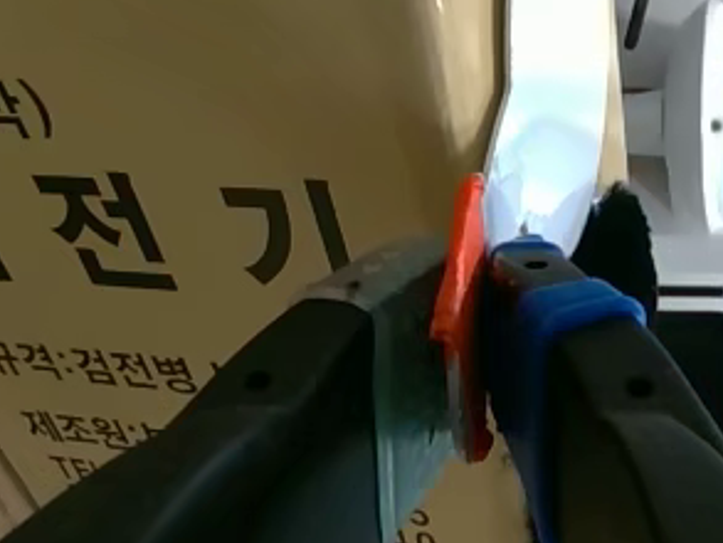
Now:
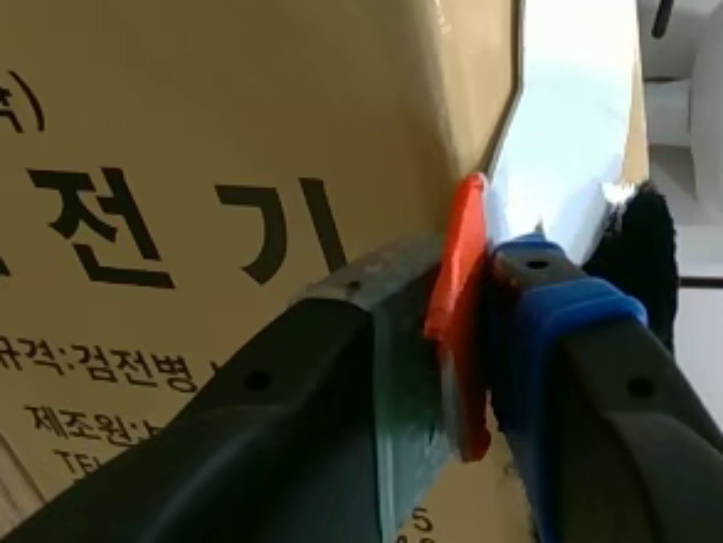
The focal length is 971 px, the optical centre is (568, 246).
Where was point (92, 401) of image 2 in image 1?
[90, 404]
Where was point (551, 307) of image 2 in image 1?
on the gripper
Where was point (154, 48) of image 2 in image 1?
[159, 54]
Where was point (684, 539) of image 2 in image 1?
on the gripper
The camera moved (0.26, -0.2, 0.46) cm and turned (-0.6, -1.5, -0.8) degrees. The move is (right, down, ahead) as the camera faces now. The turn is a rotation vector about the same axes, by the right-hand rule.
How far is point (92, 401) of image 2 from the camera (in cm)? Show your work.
Match in image 1: (90, 404)
Lens distortion: small
With the camera's turn undone = (90, 404) rotated by (0.6, 1.5, 0.8) degrees = (120, 385)
Shift in x = 120 - 92 = 28 px
Pixels from centre = 120 - 568 = -448 px
Depth = (focal length * move right - pixels from centre * move ahead) / shift = (971 * 0.26 - (-448) * 0.46) / 28 = (252.46 - (-206.08)) / 28 = 458.54 / 28 = 16.4 cm
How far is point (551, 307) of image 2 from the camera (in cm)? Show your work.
Match in image 1: it moves with the camera, so can't triangulate
Depth by eye ~ 10.1 cm
